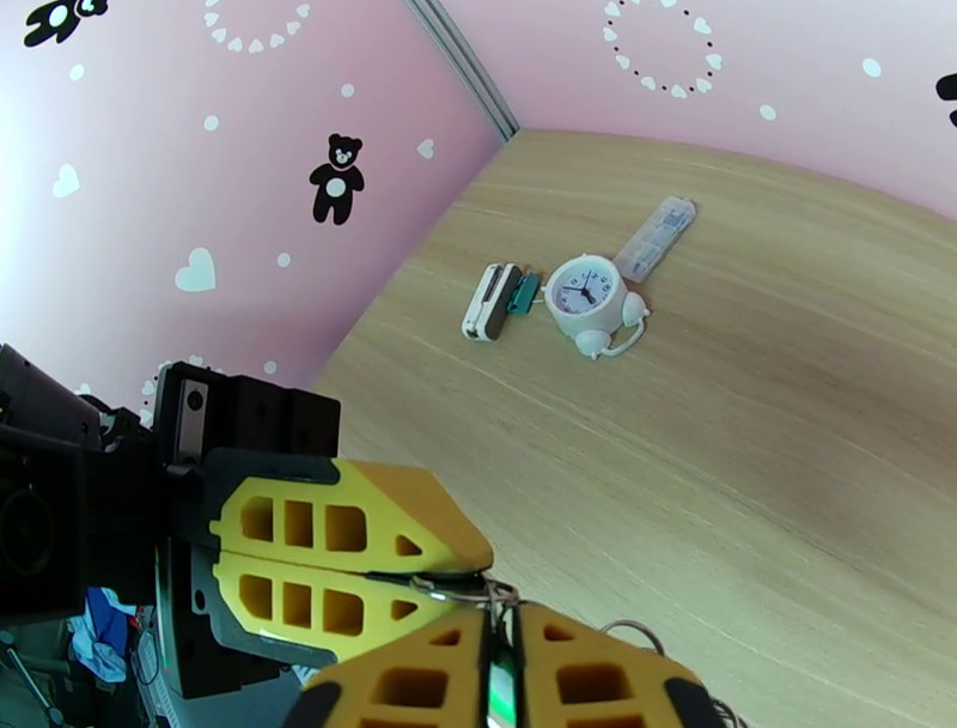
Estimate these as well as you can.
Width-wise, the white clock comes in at 0.082 meters.
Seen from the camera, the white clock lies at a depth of 0.524 meters.
